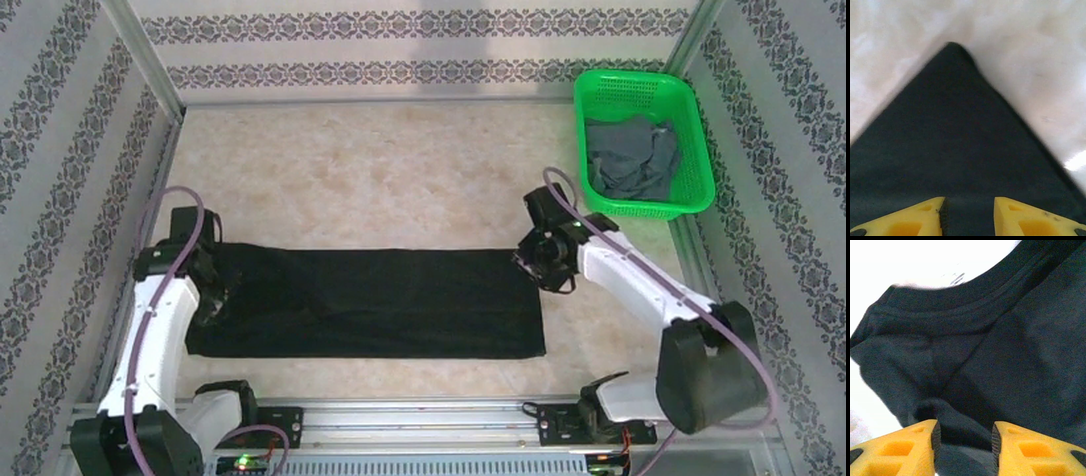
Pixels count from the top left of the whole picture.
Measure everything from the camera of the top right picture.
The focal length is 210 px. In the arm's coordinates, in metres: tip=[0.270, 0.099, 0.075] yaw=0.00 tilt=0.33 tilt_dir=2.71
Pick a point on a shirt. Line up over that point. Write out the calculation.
Shirt: pixel (948, 148)
Where the gripper would land: (996, 152)
Gap right in the image ~ -0.036 m
Gap up in the image ~ -0.002 m
Image right, in the arm's axes = (cos(yaw), sin(yaw)) = (cos(0.00), sin(0.00)) = (1.000, 0.000)
Image up, in the arm's axes = (-sin(yaw), cos(yaw)) = (0.000, 1.000)
Move = gap right * image right + gap up * image up = -0.036 * (1.000, 0.000) + (-0.002) * (0.000, 1.000) = (-0.036, -0.002) m
Target = tip + move = (0.270, 0.099) + (-0.036, -0.002) = (0.234, 0.097) m
Distance to move = sqrt((-0.036)**2 + (-0.002)**2) = 0.036 m
Lined up to begin with (within 0.02 m)? 0.036 >= 0.02, so no
